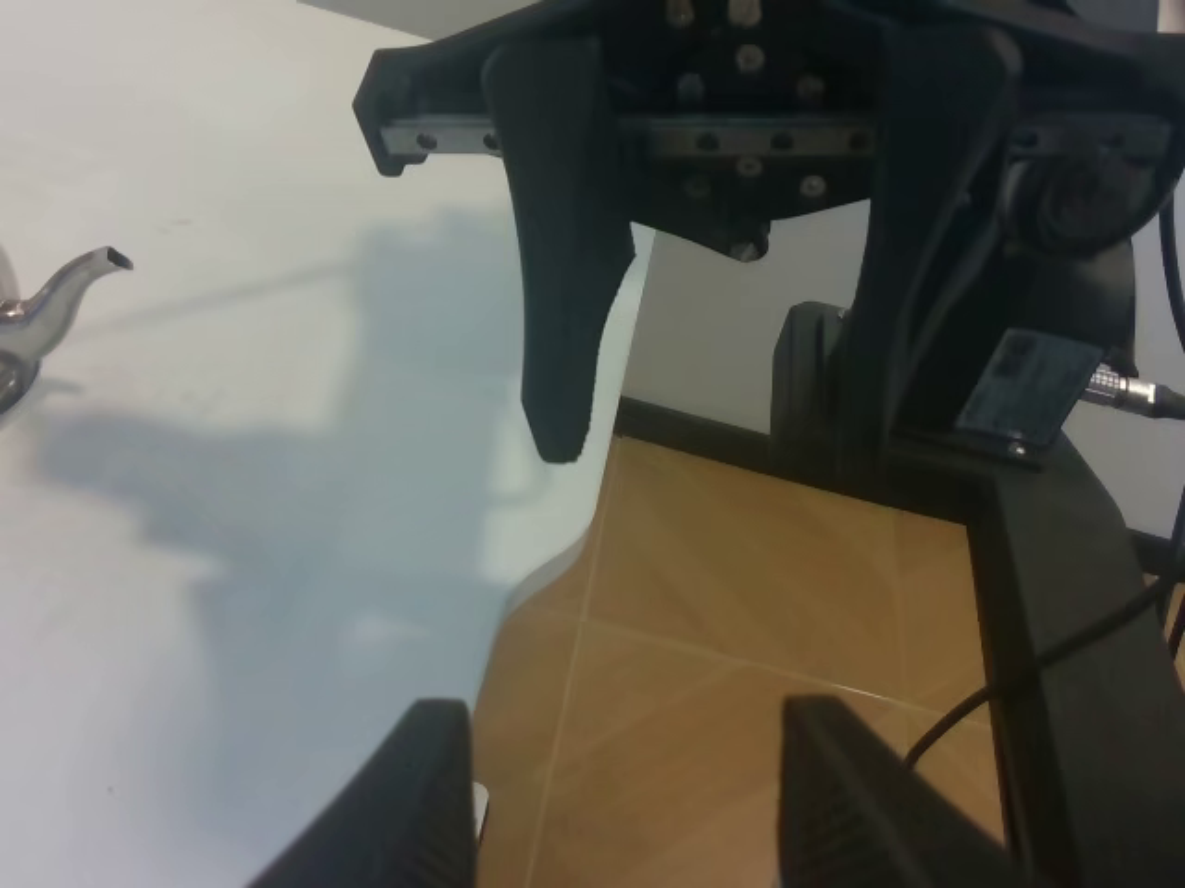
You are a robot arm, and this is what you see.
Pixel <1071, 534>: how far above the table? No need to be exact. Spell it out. sixty-six millimetres
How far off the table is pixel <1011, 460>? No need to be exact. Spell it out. seventy-three millimetres
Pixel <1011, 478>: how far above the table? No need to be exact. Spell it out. seventy millimetres
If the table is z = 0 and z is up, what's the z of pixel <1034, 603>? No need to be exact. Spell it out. sixty-five millimetres
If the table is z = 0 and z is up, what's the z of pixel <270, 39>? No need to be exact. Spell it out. zero millimetres
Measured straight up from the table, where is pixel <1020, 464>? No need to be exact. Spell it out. seventy-two millimetres
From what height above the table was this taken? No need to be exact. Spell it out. two hundred eighty-one millimetres
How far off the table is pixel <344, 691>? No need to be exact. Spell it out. zero millimetres
